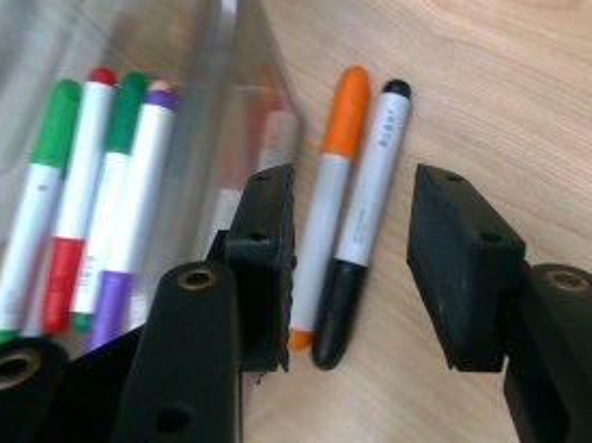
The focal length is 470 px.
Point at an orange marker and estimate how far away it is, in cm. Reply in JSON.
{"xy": [349, 102], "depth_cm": 22.3}
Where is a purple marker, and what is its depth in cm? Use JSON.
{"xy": [158, 108], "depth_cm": 22.7}
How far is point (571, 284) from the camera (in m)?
0.07
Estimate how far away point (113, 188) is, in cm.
23.7
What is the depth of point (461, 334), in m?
0.08
